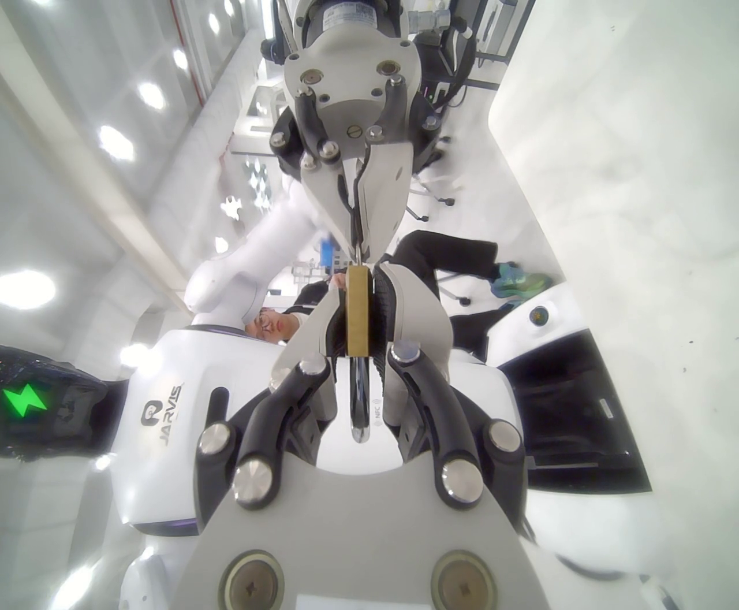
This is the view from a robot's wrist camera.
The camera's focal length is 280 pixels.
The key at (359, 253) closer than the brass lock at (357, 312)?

No.

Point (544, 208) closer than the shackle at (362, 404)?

No.

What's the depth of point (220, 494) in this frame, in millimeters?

About 61 mm.

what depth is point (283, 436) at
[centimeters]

About 6.6 cm.

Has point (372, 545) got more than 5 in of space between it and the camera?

No.

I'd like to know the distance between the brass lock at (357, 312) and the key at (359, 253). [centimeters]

About 3.3 cm.

